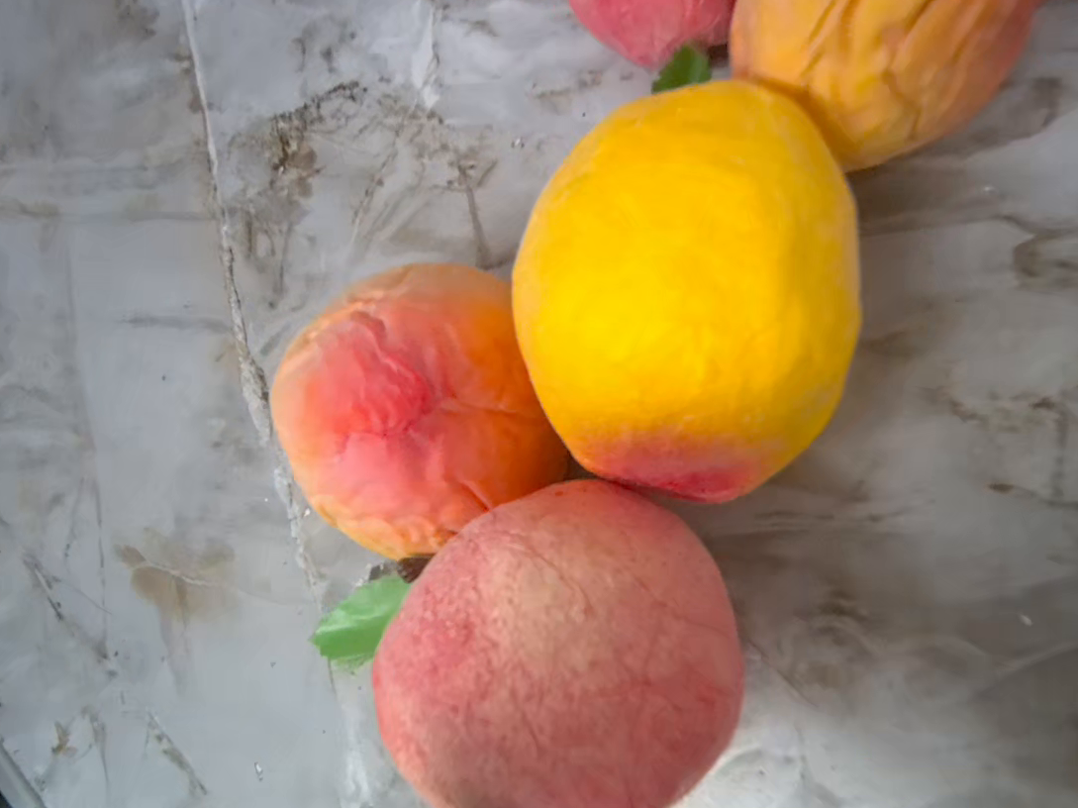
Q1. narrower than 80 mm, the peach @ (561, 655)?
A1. yep

